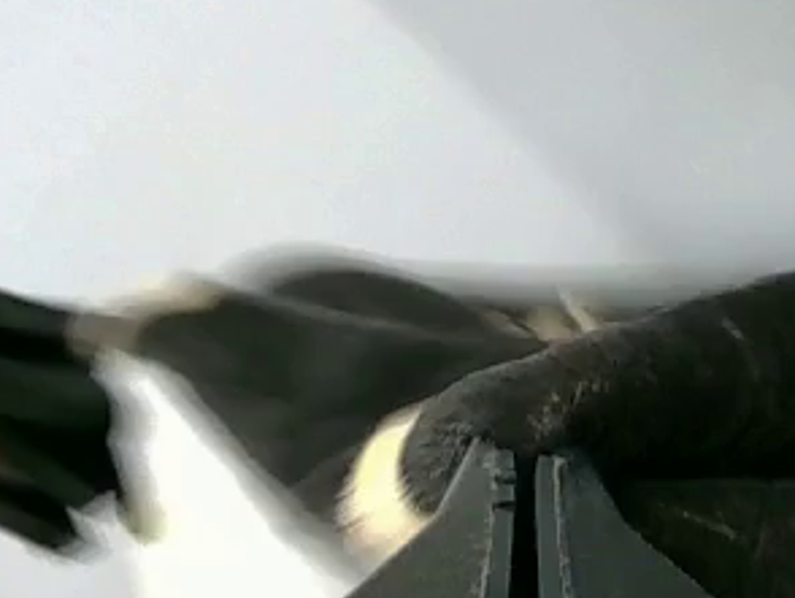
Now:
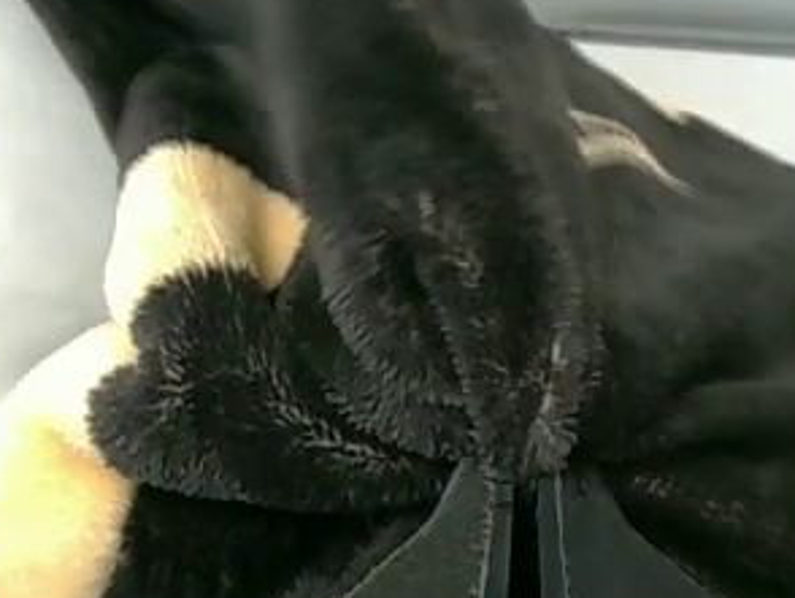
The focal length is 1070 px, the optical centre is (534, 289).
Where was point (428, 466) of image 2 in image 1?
moved
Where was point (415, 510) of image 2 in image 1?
moved
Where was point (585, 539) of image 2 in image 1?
on the gripper
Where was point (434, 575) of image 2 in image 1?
on the gripper
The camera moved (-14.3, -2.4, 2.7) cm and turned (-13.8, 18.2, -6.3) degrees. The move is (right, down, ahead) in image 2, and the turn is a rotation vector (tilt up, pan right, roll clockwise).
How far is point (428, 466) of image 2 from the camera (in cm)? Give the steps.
Same point in image 1: it moved, so can't triangulate
Depth ~ 13.9 cm
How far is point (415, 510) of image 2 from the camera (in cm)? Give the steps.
Same point in image 1: it moved, so can't triangulate
Depth ~ 14.2 cm
